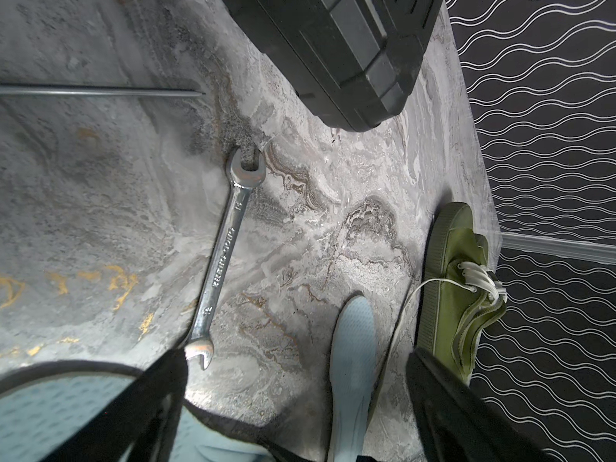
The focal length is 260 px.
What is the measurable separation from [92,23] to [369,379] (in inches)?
15.76

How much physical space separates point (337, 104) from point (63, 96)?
0.154m

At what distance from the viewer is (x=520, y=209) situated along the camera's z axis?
759mm

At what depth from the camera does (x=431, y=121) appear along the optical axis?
387mm

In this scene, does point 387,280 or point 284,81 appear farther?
point 387,280

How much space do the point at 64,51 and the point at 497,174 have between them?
0.832 m

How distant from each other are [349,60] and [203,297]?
0.170 m

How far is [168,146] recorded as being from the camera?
0.490 ft

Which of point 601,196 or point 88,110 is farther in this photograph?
point 601,196

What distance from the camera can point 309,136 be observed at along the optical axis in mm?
224

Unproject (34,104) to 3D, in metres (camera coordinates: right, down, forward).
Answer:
(-0.122, -0.053, 0.109)

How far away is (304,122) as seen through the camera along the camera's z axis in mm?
219

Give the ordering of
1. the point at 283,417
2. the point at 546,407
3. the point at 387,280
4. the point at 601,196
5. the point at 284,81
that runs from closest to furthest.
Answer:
the point at 284,81 → the point at 283,417 → the point at 387,280 → the point at 601,196 → the point at 546,407

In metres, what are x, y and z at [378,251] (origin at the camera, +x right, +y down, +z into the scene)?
(0.087, 0.023, 0.328)

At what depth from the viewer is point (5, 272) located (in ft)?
0.366

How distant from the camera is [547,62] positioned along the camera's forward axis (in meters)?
0.427

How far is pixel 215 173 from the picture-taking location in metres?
0.171
